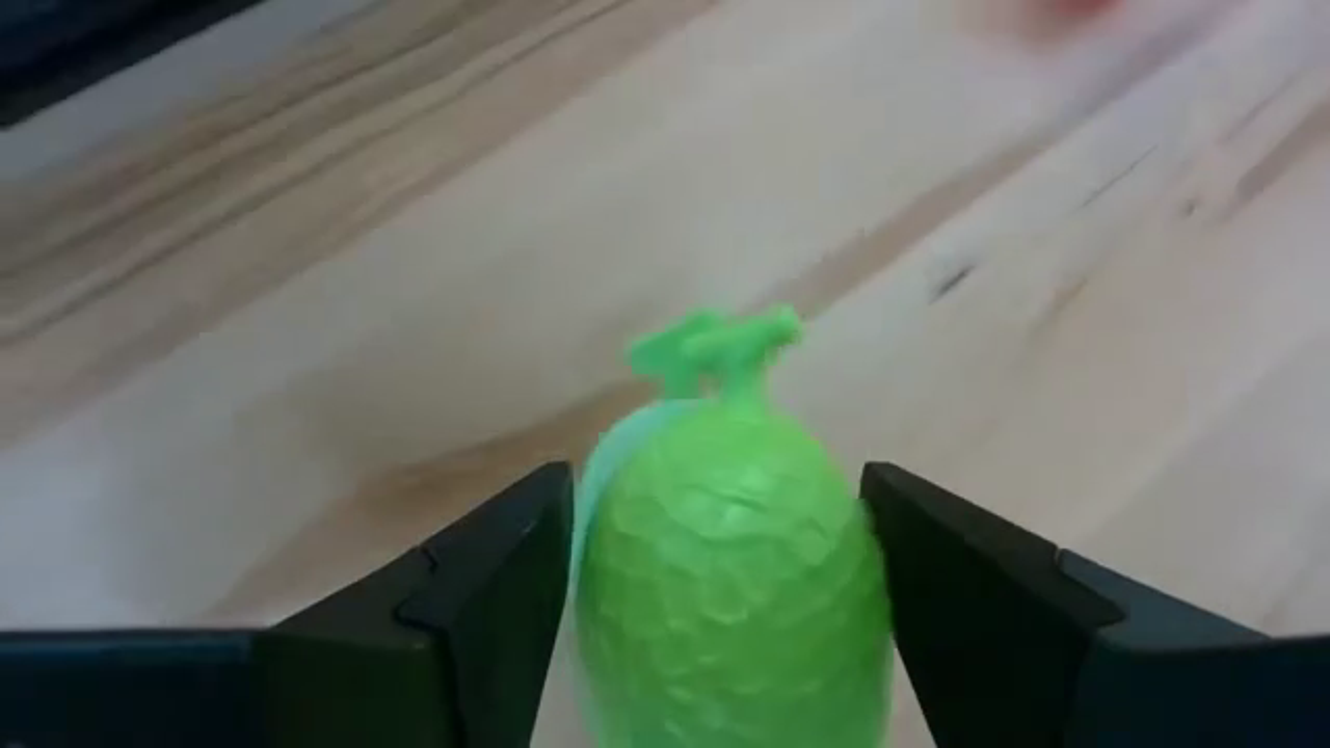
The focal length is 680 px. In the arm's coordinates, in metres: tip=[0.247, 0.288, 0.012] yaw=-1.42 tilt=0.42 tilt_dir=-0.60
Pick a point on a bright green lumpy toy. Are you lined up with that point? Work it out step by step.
Bright green lumpy toy: pixel (715, 572)
Where the gripper would land: (732, 498)
Gap right in the picture ~ -0.011 m
Gap up in the picture ~ -0.003 m
Picture right, in the arm's axes = (cos(yaw), sin(yaw)) = (cos(-1.42), sin(-1.42)) = (0.150, -0.989)
Picture up, in the arm's axes = (-sin(yaw), cos(yaw)) = (0.989, 0.150)
Move = gap right * picture right + gap up * picture up = -0.011 * (0.150, -0.989) + (-0.003) * (0.989, 0.150) = (-0.005, 0.010) m
Target = tip + move = (0.247, 0.288) + (-0.005, 0.010) = (0.242, 0.298) m
Distance to move = sqrt((-0.005)**2 + 0.010**2) = 0.011 m
Lined up (within 0.02 m)? 0.011 < 0.02, so yes
